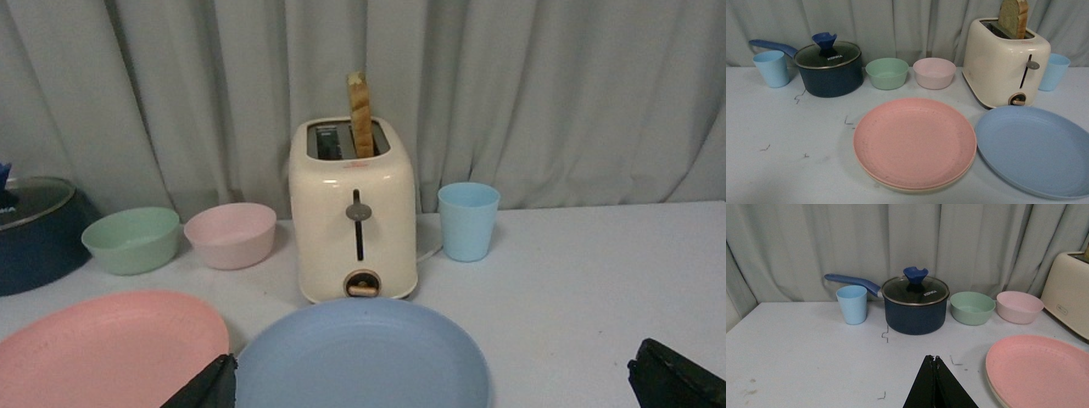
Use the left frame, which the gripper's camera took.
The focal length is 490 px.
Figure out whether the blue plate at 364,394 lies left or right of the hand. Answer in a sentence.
With respect to the fingers, the blue plate at 364,394 is located on the left.
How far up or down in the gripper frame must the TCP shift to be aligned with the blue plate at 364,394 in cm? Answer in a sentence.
The gripper's vertical error to the blue plate at 364,394, expressed in its own frame, is 25.9 cm down.
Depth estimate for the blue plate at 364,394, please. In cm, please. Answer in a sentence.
Relative to the camera, the blue plate at 364,394 sits at a depth of 43.1 cm.
